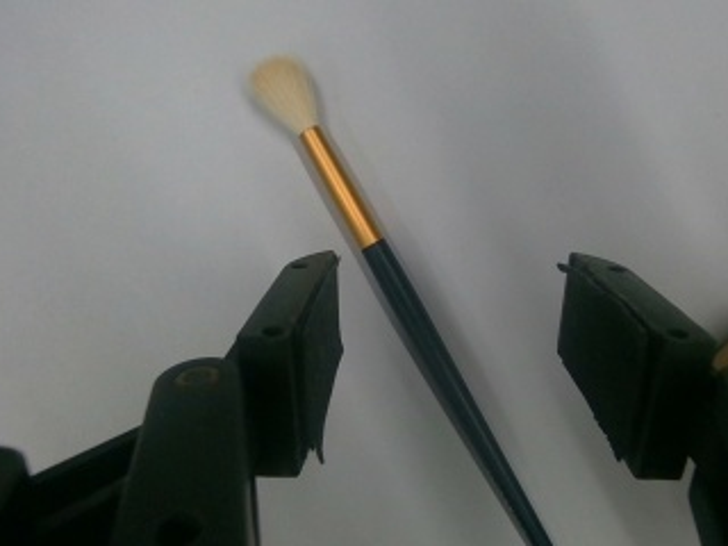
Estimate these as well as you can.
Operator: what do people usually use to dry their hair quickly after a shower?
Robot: a hair dryer
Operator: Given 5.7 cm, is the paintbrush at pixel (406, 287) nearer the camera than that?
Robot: no
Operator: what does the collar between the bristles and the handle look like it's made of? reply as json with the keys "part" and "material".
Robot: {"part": "collar", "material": "metal"}
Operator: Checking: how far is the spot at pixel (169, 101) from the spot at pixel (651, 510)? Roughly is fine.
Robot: approx. 19 cm
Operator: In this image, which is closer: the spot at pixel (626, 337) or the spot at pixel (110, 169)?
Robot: the spot at pixel (626, 337)
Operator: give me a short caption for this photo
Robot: gripper poised over a soft-tipped brush
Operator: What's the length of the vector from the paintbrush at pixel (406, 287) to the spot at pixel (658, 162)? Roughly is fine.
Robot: approx. 9 cm
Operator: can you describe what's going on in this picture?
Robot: a brush with a fluffy cream tip, a shiny gold-coloured collar and a dark handle is lying diagonally on a plain pale surface. the two black jaws of a gripper are open on either side of its handle.
